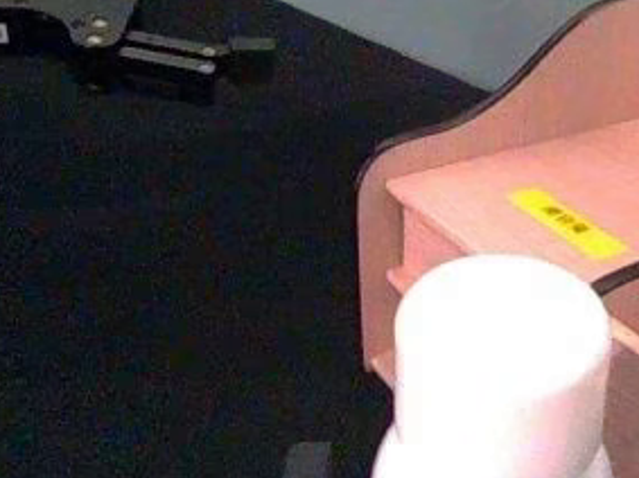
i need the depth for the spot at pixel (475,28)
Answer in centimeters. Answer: 62.4 cm.
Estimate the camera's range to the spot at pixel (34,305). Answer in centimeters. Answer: 41.6 cm.
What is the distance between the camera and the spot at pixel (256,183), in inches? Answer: 20.1 in.
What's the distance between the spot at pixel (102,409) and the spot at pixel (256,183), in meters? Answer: 0.190 m.
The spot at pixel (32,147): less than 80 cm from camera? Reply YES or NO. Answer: YES.
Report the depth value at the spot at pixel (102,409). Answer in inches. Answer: 13.9 in.
